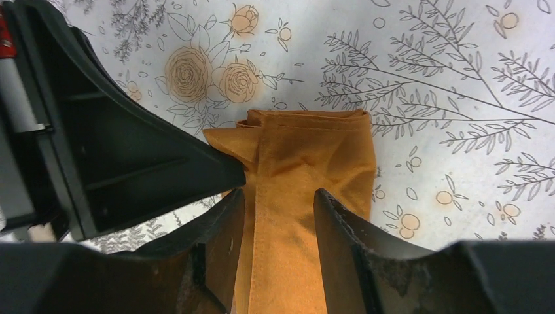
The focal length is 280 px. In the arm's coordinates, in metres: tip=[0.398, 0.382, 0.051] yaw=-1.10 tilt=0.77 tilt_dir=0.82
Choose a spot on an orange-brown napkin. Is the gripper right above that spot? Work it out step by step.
Orange-brown napkin: at (303, 150)
Going straight down, the gripper lands at: (294, 182)
Gap right in the image ≈ 0.007 m
Gap up in the image ≈ 0.020 m
Image right, in the arm's axes = (cos(yaw), sin(yaw)) = (cos(-1.10), sin(-1.10)) = (0.454, -0.891)
Image up, in the arm's axes = (-sin(yaw), cos(yaw)) = (0.891, 0.454)
Move = gap right × image right + gap up × image up = 0.007 × (0.454, -0.891) + 0.020 × (0.891, 0.454) = (0.021, 0.003) m
Target = tip + move = (0.398, 0.382) + (0.021, 0.003) = (0.419, 0.385) m
Distance to move = √(0.021² + 0.003²) = 0.021 m
Lined up (within 0.02 m)? 0.021 ≥ 0.02, so no
